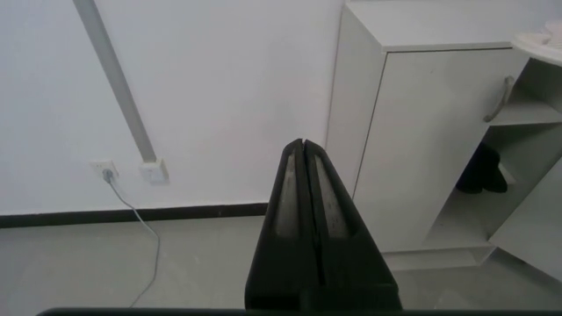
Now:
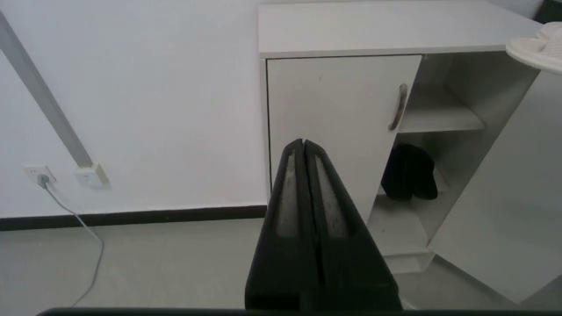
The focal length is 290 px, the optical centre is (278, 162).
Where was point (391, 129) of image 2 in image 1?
[486, 121]
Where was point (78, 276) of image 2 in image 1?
[140, 269]
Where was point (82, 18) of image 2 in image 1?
[171, 17]
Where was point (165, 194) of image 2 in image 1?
[222, 189]
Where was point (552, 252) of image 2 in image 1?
out of view
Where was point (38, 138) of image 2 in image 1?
[109, 134]
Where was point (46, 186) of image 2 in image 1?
[110, 181]
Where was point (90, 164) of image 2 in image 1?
[154, 159]
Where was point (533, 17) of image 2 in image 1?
out of view
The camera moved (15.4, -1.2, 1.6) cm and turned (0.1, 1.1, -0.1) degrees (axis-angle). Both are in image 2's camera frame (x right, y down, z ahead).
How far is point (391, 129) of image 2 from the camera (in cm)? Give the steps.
Same point in image 1: (486, 121)
Lens distortion: small
Corrected for the turn = (486, 121) rotated by (-0.1, -1.1, 0.1) degrees = (478, 122)
Parallax in x = 478 - 391 = 87 px
Pixels from centre = 478 - 278 = 200 px
Depth = (focal length * move right - pixels from centre * move ahead) / parallax = (290 * 15.4 - 200 * 1.6) / 87 = (4466 - 320) / 87 = 4146 / 87 = 47.7 cm
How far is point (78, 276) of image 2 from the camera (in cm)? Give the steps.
Same point in image 1: (140, 269)
Lens distortion: small
Corrected for the turn = (140, 269) rotated by (-0.1, -1.1, 0.1) degrees = (133, 270)
Parallax in x = 133 - 78 = 55 px
Pixels from centre = 133 - 278 = -145 px
Depth = (focal length * move right - pixels from centre * move ahead) / parallax = (290 * 15.4 - (-145) * 1.6) / 55 = (4466 - (-232)) / 55 = 4698 / 55 = 85.4 cm
